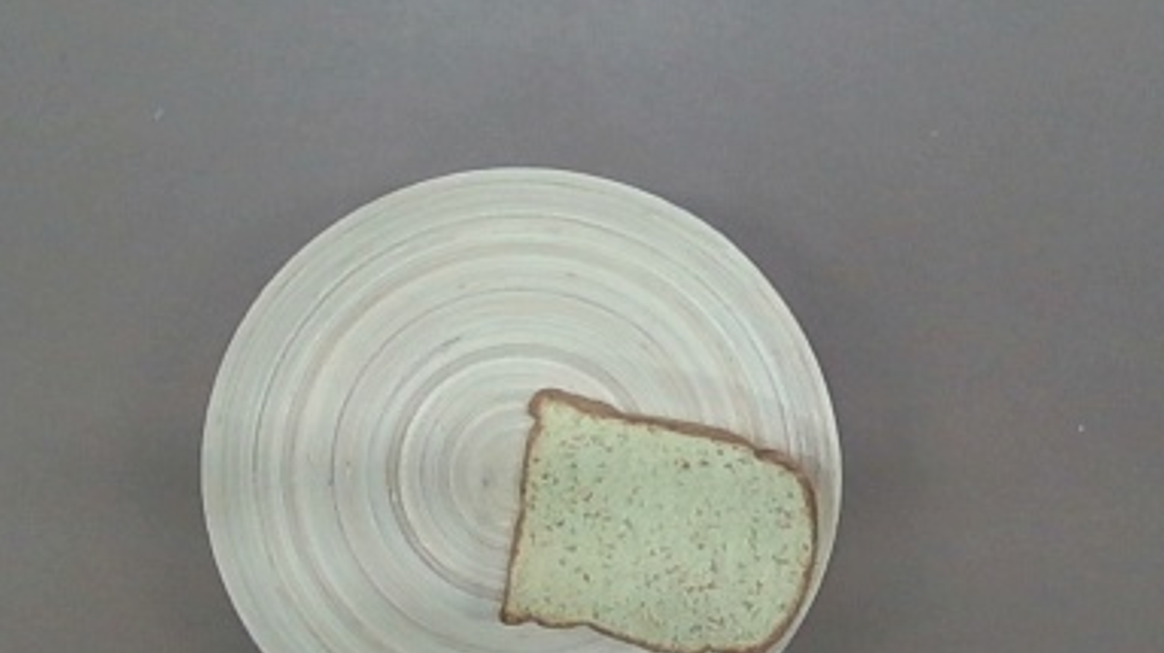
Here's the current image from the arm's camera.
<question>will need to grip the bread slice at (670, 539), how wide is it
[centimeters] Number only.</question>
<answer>14</answer>
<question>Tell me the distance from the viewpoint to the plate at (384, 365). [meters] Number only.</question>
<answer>0.56</answer>
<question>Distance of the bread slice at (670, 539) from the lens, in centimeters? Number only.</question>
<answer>55</answer>
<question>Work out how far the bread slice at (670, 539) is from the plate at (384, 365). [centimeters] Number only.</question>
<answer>16</answer>
